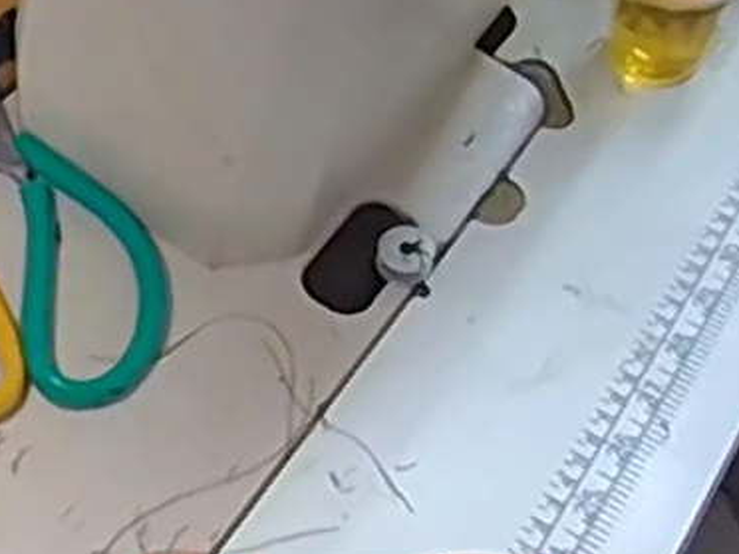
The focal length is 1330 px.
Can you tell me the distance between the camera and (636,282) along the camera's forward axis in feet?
1.68

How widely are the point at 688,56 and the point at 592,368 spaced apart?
165mm

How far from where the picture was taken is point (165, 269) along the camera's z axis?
1.616 ft

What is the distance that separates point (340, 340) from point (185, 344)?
57 mm

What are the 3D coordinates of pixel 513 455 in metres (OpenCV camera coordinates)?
(0.050, 0.062, 0.465)

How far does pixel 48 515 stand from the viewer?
1.439 feet

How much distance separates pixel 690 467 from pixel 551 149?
14.9 centimetres

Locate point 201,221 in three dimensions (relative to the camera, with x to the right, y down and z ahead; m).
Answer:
(-0.062, -0.020, 0.486)

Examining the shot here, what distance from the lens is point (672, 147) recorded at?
550 millimetres

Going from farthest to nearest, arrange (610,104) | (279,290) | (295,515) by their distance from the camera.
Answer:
1. (610,104)
2. (279,290)
3. (295,515)

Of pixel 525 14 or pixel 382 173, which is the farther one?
pixel 525 14

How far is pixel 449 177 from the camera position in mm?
538

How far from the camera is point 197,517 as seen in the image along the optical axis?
1.468 feet

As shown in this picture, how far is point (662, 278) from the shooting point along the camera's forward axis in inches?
20.15

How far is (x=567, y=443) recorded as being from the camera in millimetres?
468

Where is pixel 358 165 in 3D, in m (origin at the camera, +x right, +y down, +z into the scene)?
(-0.004, -0.043, 0.510)

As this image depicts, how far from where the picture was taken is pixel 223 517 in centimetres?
44.9

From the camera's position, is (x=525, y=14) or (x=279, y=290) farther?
(x=525, y=14)

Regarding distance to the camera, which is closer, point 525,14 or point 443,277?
point 443,277

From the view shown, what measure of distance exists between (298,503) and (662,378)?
0.457 ft

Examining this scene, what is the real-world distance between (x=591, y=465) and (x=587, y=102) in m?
0.17

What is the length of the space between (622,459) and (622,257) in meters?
0.09

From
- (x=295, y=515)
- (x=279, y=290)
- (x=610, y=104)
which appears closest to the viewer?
(x=295, y=515)
